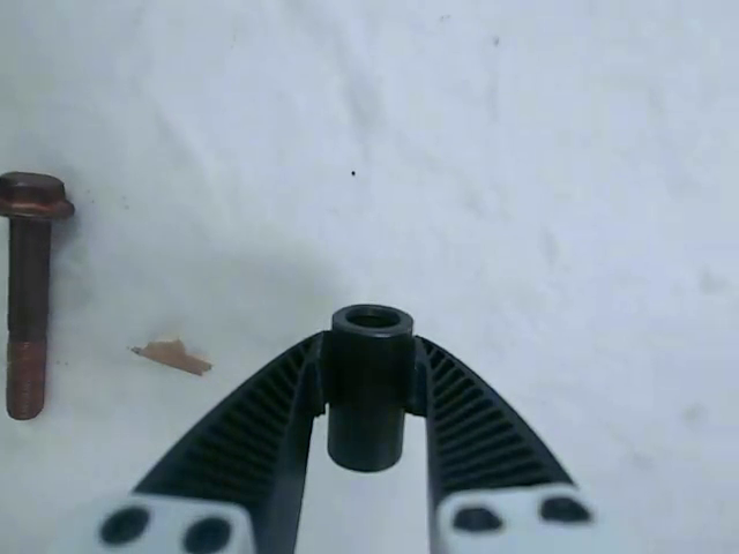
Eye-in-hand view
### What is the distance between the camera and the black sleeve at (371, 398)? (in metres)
0.122 m or so.

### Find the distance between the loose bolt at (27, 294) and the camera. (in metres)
About 0.156 m from the camera.

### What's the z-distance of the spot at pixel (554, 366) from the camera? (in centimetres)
17.6 cm from the camera.

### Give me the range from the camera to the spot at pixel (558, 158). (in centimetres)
It's roughly 16.1 cm from the lens.

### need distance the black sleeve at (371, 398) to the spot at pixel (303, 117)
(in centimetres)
I'd say 8.6 cm.

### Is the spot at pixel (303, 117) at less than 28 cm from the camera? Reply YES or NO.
YES

